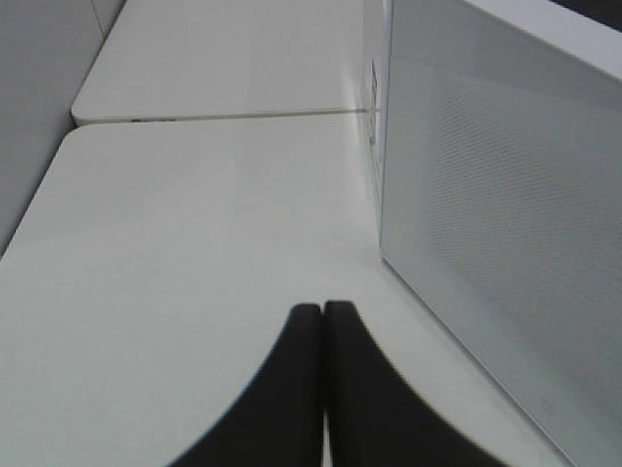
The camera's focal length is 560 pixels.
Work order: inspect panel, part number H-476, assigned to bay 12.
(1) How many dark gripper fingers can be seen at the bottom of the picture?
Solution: Two
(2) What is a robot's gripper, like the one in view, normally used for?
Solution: It is used for grasping and holding objects.
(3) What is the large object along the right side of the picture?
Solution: It is a pale grey panel with a fine dotted texture.
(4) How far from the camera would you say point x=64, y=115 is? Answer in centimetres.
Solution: I'd say 65.9 centimeters.
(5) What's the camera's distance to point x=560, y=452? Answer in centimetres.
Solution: Depth: 37.2 centimeters.
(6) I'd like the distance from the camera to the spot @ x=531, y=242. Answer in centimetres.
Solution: Roughly 30.8 centimeters.
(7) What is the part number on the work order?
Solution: H-476
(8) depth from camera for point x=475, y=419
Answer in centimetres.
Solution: Estimated at 39.0 centimeters.
